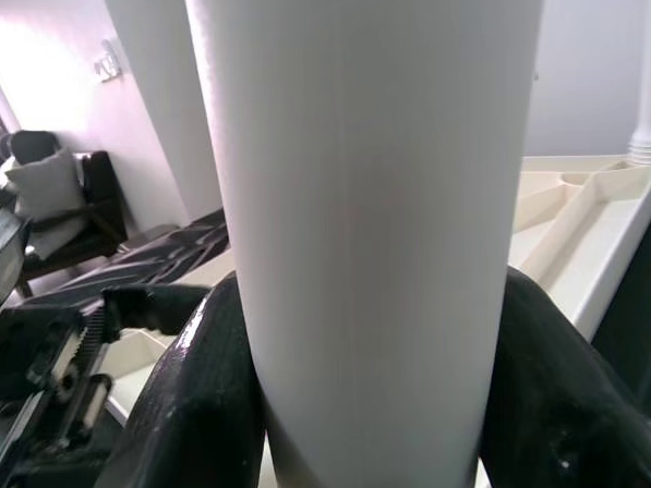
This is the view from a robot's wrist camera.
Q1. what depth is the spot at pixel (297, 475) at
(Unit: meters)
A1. About 0.067 meters from the camera.

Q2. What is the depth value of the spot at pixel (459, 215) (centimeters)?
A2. That's 5.4 centimeters.

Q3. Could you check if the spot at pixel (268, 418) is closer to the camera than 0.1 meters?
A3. yes

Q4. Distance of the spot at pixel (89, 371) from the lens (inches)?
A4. Looks like 6.4 inches.

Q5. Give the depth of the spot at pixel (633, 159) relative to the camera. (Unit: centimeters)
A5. It's 46.2 centimeters away.

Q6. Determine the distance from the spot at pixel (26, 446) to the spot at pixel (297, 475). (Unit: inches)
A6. Approximately 4.2 inches.

